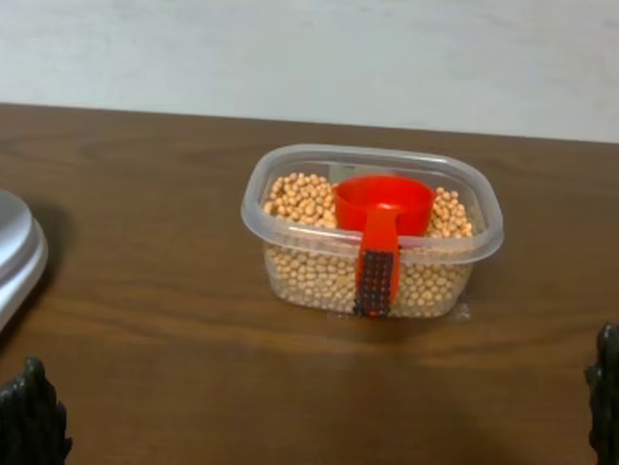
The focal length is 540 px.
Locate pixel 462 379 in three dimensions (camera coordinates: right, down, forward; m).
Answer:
(0.088, 0.084, 0.314)

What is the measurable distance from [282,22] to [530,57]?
260mm

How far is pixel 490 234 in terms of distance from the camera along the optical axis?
0.307 meters

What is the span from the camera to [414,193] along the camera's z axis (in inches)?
14.01

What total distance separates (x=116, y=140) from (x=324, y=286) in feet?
1.079

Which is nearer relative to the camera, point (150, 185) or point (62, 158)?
point (150, 185)

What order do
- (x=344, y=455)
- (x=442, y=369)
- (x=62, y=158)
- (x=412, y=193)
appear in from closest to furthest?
(x=344, y=455) → (x=442, y=369) → (x=412, y=193) → (x=62, y=158)

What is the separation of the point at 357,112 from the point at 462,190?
0.835 feet

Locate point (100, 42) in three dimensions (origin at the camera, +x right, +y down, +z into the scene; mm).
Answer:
(-225, -205, 569)

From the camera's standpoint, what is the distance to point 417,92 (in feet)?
1.905

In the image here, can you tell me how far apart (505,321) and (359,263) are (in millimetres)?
141

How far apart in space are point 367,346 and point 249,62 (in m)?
0.362

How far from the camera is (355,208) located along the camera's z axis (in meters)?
0.330

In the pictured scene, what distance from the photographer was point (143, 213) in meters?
0.442

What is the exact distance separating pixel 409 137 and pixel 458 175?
219 millimetres

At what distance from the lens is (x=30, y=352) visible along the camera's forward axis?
0.315 metres

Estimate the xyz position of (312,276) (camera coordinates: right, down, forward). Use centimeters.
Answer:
(0.2, 2.6, 32.8)

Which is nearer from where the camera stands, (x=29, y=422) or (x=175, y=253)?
(x=29, y=422)

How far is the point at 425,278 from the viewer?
317 mm

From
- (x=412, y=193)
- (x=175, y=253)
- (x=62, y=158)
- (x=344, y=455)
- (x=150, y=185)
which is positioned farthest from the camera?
(x=62, y=158)

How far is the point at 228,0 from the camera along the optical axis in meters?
0.539

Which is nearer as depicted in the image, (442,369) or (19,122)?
(442,369)

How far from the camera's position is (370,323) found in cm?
34.9
